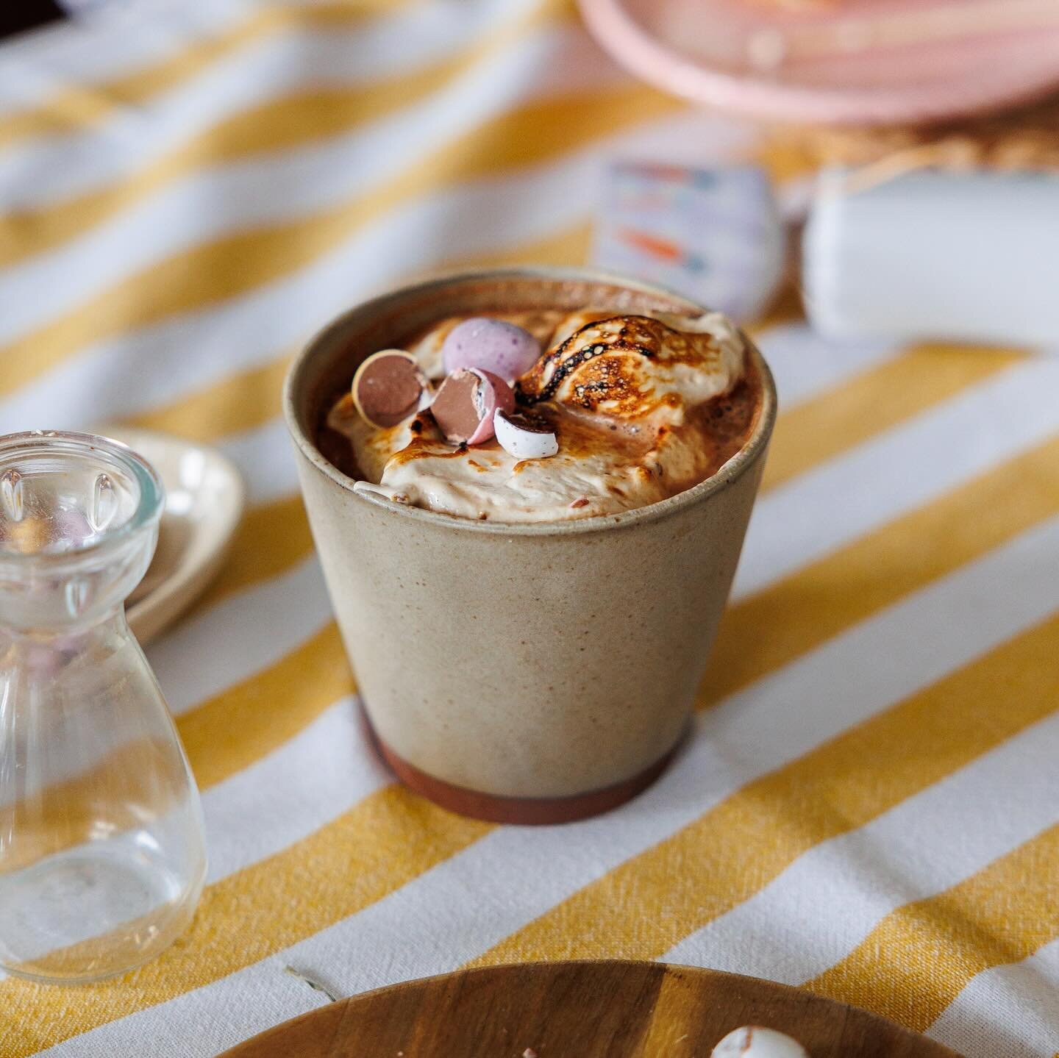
Between the white ceramic plate seen at column 183, row 526 and the purple speckled candy egg seen at column 490, row 348, what's the distance? Give it in cm.
Answer:
10.2 centimeters
Can you tell if the milk chocolate piece seen at column 471, row 404 is closer to the camera than the spot at pixel column 354, row 65? Yes or no?
Answer:
yes
Report the point-to-point distance between the ceramic mug seen at column 521, row 598 and the milk chocolate piece seen at column 471, row 404. Give it in cm.
Answer:
3.8 centimeters
For the purple speckled candy egg seen at column 490, row 348 and the white ceramic plate seen at column 183, row 526, whose distance to the camera is larger?
Answer:
the white ceramic plate
Can you estimate how far the spot at pixel column 900, row 12 is from the spot at pixel column 354, row 65? Give it in cm.
Answer:
16.5 centimeters
what depth is the ceramic mug seen at column 521, row 598 at
Give it in cm.
Answer:
33.7 centimeters
